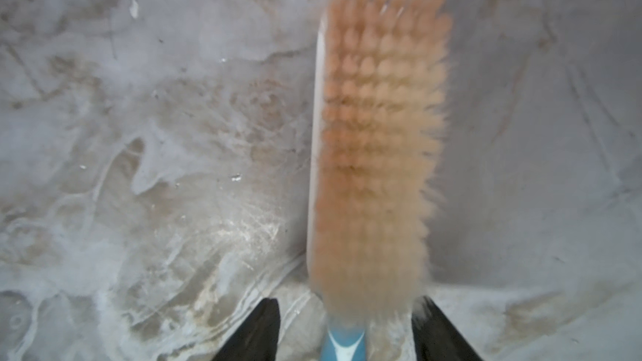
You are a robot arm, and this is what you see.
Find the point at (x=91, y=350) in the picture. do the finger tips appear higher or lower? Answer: higher
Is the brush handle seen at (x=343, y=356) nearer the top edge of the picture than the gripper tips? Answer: no
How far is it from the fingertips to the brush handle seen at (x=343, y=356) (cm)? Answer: 3.5 cm
